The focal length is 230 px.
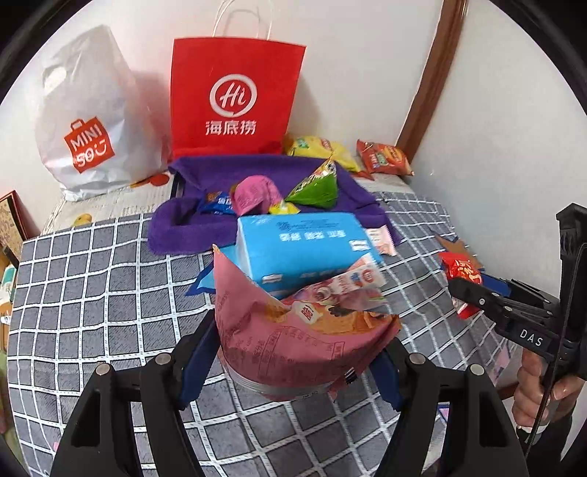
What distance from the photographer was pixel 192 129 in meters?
0.342

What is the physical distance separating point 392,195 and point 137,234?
509mm

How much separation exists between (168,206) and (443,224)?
580 mm

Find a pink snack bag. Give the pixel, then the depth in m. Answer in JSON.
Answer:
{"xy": [294, 330], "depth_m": 0.084}

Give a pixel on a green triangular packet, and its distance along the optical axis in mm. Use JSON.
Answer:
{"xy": [316, 187], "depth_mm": 345}

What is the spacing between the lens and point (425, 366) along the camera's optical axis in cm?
6.6

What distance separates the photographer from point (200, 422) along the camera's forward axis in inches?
5.64

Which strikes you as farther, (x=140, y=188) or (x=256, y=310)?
(x=140, y=188)

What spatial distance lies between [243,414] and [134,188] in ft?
1.322

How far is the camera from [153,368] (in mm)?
65

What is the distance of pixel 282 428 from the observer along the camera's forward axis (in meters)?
0.158

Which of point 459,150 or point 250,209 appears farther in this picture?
point 459,150

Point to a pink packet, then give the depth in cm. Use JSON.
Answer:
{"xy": [253, 195], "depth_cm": 27.0}

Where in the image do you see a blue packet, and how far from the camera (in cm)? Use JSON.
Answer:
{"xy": [217, 204], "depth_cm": 31.5}

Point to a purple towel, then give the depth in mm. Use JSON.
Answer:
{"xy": [206, 176], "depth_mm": 382}

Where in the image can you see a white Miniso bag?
[92,121]

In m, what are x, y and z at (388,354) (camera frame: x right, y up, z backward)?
(0.040, -0.040, -0.078)

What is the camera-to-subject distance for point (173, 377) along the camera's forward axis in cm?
6.6

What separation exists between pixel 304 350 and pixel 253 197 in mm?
220

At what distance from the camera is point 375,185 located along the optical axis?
0.511 metres

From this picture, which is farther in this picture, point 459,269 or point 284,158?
point 284,158

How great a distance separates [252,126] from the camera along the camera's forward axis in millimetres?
375

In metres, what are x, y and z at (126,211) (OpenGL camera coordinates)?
(-0.264, 0.069, -0.292)
